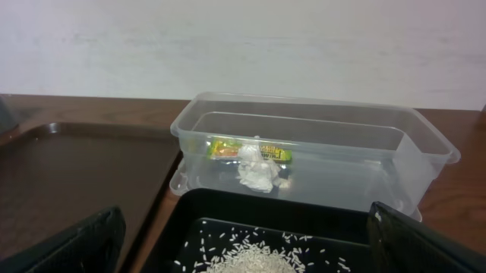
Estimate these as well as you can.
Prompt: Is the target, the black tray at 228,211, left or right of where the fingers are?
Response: From what I can see, left.

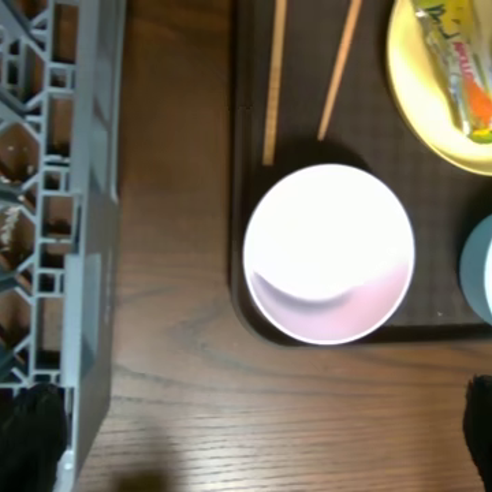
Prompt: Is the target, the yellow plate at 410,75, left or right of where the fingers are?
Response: From what I can see, right.

